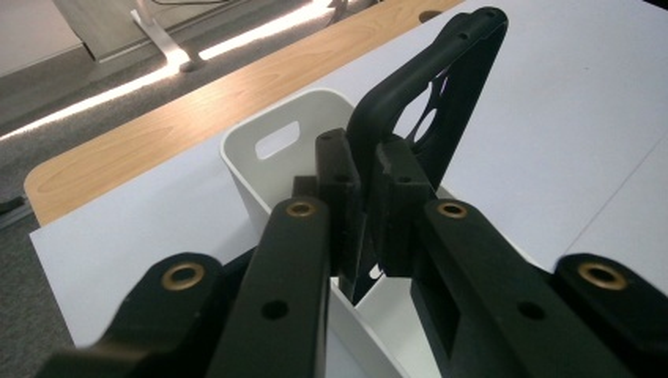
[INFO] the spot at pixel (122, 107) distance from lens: 1294 millimeters
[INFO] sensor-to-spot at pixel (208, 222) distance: 291 millimeters
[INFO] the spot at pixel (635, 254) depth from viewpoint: 285 millimeters
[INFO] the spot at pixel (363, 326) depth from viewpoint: 157 millimeters
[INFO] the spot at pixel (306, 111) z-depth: 257 millimeters
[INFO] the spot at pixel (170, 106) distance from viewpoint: 399 millimeters
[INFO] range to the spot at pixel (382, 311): 253 millimeters
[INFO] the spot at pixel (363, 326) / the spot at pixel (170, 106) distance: 355 millimeters
